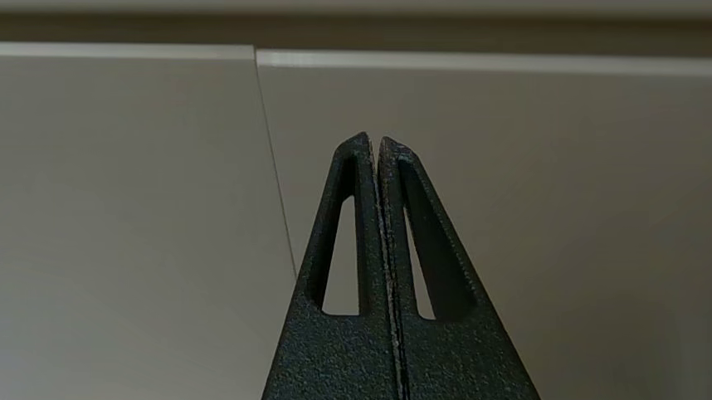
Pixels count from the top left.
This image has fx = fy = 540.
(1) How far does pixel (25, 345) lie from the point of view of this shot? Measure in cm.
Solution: About 57 cm from the camera.
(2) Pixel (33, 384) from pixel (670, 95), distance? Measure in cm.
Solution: Around 73 cm.
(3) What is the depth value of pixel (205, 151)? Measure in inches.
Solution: I'd say 13 in.
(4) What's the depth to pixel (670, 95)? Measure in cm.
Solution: Somewhere near 28 cm.
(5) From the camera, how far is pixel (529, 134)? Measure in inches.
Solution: 12 in.
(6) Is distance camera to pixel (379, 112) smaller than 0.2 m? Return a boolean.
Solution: false
